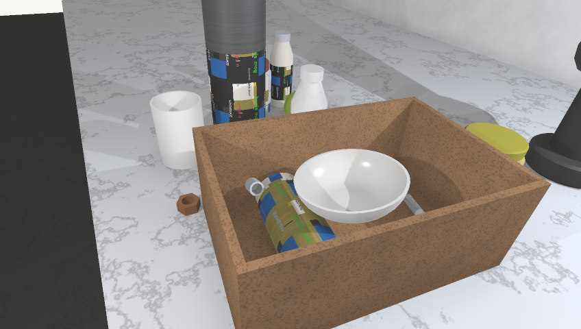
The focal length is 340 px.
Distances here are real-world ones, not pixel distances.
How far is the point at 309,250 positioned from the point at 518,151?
29.7cm

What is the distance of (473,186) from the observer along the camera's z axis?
1.282 feet

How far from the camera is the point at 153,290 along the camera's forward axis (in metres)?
0.339

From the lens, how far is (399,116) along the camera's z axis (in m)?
0.465

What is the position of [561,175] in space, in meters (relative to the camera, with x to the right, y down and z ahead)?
(0.409, 0.016, 0.509)

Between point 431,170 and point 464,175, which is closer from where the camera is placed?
point 464,175

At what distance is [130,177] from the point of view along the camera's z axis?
1.583 feet

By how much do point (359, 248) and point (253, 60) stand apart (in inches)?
12.83

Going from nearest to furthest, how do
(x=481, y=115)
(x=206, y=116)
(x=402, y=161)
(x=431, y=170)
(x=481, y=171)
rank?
(x=481, y=171), (x=431, y=170), (x=402, y=161), (x=206, y=116), (x=481, y=115)

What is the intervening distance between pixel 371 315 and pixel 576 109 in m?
0.440

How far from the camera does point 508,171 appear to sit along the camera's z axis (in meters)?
0.346

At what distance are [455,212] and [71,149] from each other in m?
1.840

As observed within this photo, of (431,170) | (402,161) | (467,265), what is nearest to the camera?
(467,265)

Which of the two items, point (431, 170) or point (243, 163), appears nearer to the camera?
point (243, 163)

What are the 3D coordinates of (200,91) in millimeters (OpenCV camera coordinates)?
(-195, -158, 729)

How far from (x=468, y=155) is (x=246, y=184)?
0.259 meters

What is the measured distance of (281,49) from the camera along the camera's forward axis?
623mm

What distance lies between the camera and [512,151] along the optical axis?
382mm

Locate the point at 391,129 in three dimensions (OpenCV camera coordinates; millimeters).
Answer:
(142, -49, 474)

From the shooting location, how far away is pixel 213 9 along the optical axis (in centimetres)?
43.6

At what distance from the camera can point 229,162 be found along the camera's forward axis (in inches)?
15.84

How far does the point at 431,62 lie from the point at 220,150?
2.621ft

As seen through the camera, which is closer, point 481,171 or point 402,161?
point 481,171
